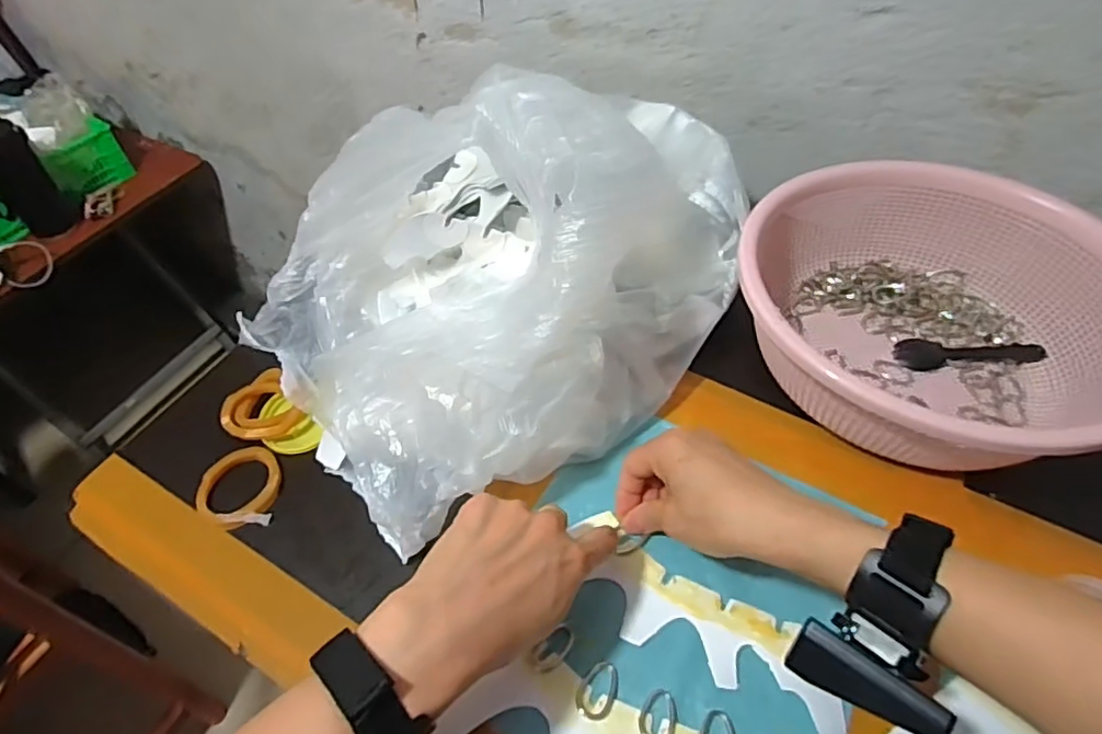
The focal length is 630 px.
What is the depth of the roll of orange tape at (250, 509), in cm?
47.3
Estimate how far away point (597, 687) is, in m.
0.369
